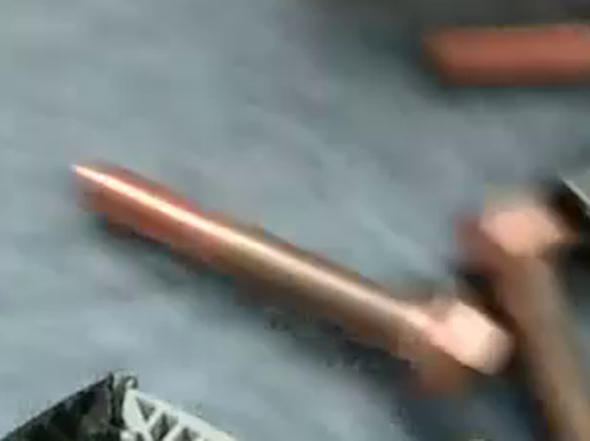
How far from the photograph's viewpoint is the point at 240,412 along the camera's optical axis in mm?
130

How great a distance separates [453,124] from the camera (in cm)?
14.0

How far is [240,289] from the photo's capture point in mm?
134

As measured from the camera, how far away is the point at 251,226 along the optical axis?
0.435 feet

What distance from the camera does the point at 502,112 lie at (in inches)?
5.52

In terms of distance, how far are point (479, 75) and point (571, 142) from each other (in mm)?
17

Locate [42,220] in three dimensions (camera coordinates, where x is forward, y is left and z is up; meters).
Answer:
(0.136, 0.040, 0.000)

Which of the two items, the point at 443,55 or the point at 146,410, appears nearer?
the point at 146,410

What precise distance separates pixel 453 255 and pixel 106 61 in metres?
0.06

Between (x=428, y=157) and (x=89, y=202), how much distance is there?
0.171 ft

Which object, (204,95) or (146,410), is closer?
(146,410)

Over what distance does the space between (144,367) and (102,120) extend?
0.04 meters

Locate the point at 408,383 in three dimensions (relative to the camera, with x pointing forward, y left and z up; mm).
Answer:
(131, -16, -24)

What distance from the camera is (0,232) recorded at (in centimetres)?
13.5

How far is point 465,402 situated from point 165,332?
4.5 centimetres

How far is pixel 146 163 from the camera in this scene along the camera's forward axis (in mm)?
138

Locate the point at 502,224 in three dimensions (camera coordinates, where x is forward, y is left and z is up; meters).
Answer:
(0.133, -0.029, -0.001)

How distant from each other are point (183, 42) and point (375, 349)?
5.7 cm

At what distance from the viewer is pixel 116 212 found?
133mm

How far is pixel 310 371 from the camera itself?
131 mm
